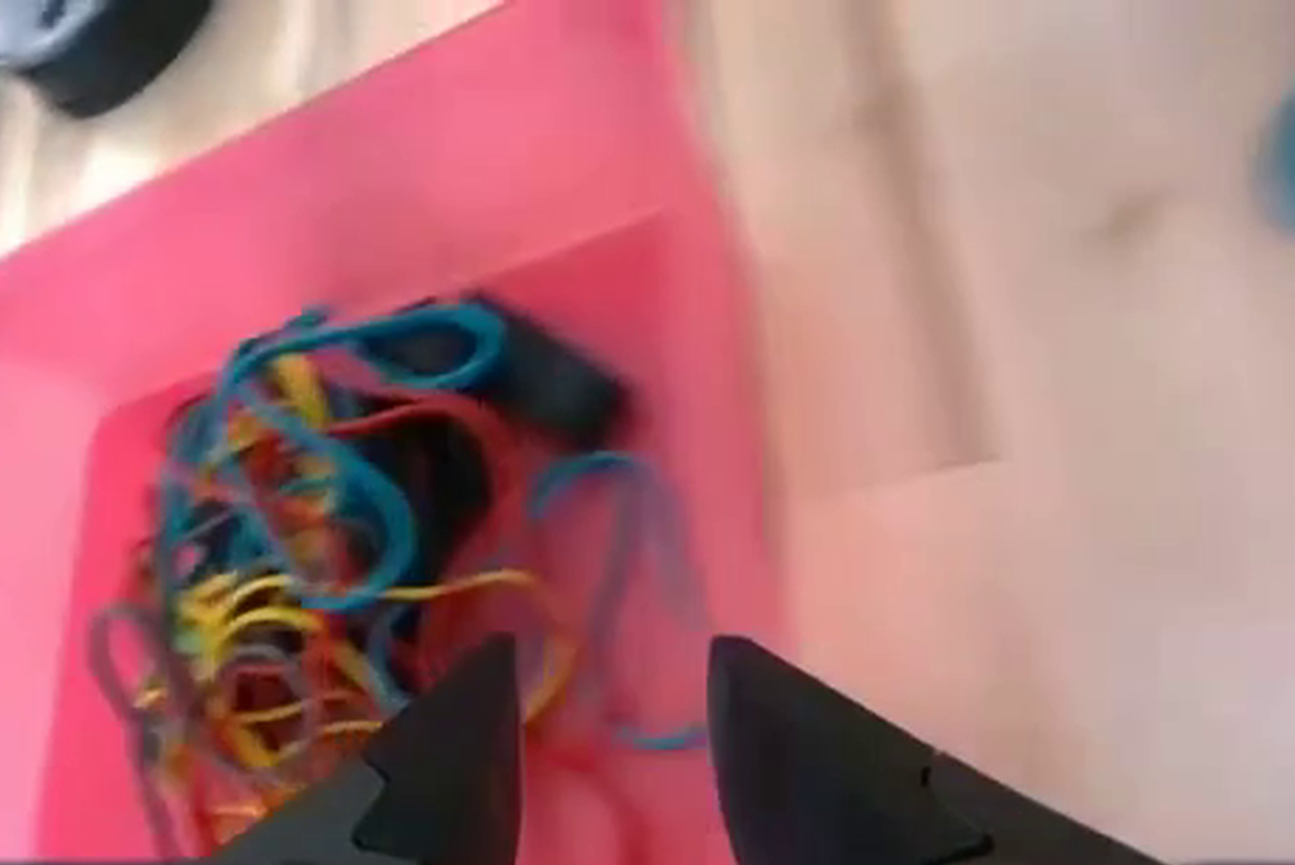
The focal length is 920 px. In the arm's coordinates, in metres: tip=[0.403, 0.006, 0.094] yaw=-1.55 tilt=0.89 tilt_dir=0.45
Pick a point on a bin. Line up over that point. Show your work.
Bin: pixel (49, 367)
Going straight down, the gripper lands at: (791, 776)
Gap right in the image ≈ -0.218 m
Gap up in the image ≈ 0.143 m
Image right, in the arm's axes = (cos(yaw), sin(yaw)) = (cos(-1.55), sin(-1.55)) = (0.021, -1.000)
Image up, in the arm's axes = (-sin(yaw), cos(yaw)) = (1.000, 0.021)
Move = gap right × image right + gap up × image up = -0.218 × (0.021, -1.000) + 0.143 × (1.000, 0.021) = (0.138, 0.221) m
Target = tip + move = (0.403, 0.006) + (0.138, 0.221) = (0.541, 0.227) m
Length of the move = √(0.138² + 0.221²) = 0.261 m
Lined up before the move (within 0.02 m)? 0.261 ≥ 0.02, so no
